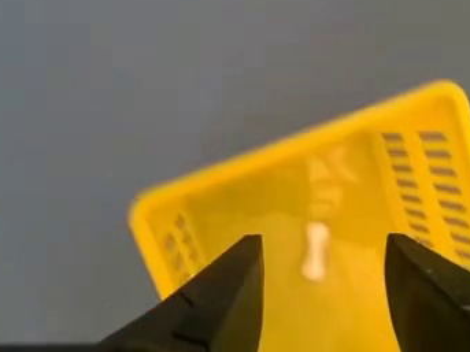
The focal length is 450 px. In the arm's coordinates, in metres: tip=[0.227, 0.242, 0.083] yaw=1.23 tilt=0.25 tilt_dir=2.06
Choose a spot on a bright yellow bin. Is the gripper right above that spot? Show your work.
Bright yellow bin: at (380, 173)
Where the gripper would land: (277, 190)
Error right in the image ≈ 0.048 m
Error up in the image ≈ 0.006 m
Image right, in the arm's axes = (cos(yaw), sin(yaw)) = (cos(1.23), sin(1.23)) = (0.334, 0.942)
Image up, in the arm's axes = (-sin(yaw), cos(yaw)) = (-0.942, 0.334)
Move = error right · image right + error up · image up = 0.048 · (0.334, 0.942) + 0.006 · (-0.942, 0.334) = (0.010, 0.047) m
New position = tip + move = (0.227, 0.242) + (0.010, 0.047) = (0.237, 0.289) m
Length of the move = √(0.010² + 0.047²) = 0.048 m
Lined up (within 0.02 m)? 0.048 ≥ 0.02, so no
